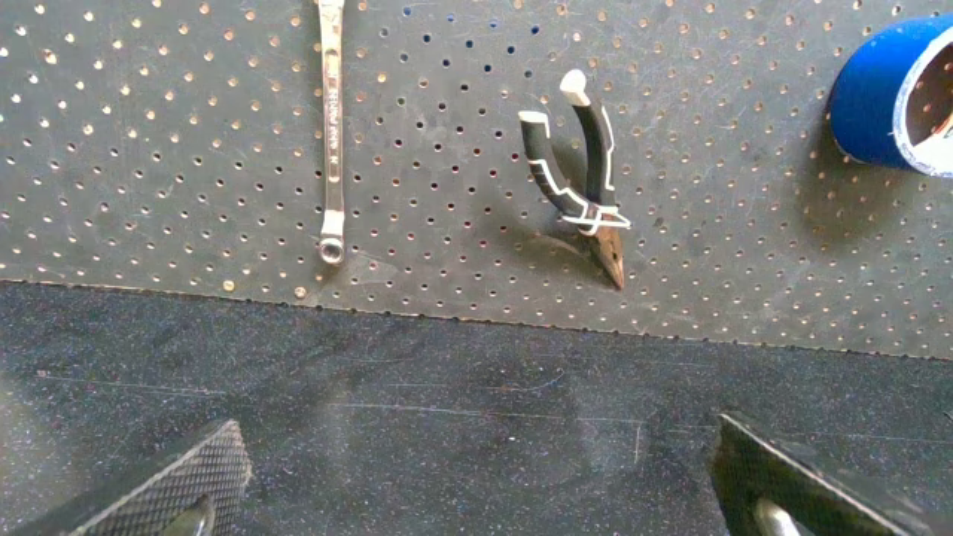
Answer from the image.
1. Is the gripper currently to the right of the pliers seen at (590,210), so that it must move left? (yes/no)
No
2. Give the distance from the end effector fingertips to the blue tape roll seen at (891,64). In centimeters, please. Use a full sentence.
The Euclidean distance from the gripper fingertips to the blue tape roll seen at (891,64) is 34.7 centimeters.
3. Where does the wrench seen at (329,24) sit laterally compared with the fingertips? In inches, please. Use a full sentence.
In the left-right direction, the wrench seen at (329,24) is displaced from the claw by 3.7 inches to the left.
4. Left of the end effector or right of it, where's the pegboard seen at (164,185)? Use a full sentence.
In this image, the pegboard seen at (164,185) sits on the gripper's left.
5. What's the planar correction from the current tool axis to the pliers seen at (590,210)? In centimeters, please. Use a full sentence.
Aligning the claw with the pliers seen at (590,210) in the gripper frame takes 6.4 centimeters to the right and 2.9 centimeters down.
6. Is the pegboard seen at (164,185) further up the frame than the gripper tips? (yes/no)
Yes.
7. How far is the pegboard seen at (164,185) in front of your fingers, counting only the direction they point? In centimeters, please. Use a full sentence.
The remaining forward travel before the fingers are even with the pegboard seen at (164,185) is 23.0 centimeters.
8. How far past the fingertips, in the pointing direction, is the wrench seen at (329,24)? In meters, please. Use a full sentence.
Along the gripper's pointing direction, the wrench seen at (329,24) lies ahead of the fingertips by 0.238 meters.
